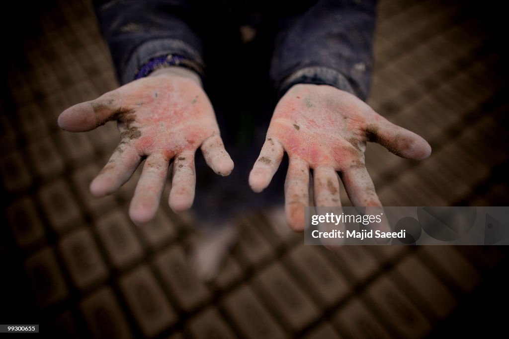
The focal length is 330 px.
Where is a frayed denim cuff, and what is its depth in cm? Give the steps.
Position in the image: (161, 51)
Endpoints: (127, 62), (199, 54)
Size in pixels = sqrt((199 - 127)**2 + (62 - 54)**2) = 72 px
Physical size ~ 7.5 cm
Distance from the camera = focal length * physical size / size in pixels = 330 * 7.5 / 72 = 34.4 cm
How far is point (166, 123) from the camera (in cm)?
31.6
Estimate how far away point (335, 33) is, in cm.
35.1
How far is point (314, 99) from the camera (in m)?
0.330
